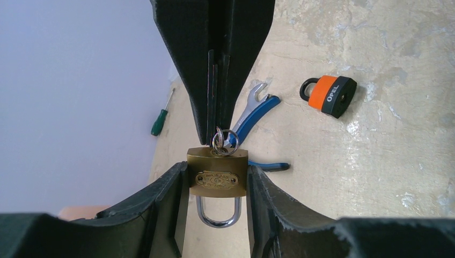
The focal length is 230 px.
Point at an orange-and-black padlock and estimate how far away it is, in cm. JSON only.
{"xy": [329, 99], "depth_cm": 26.0}
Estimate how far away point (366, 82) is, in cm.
25.7
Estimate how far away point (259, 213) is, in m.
0.09
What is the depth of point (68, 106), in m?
0.60
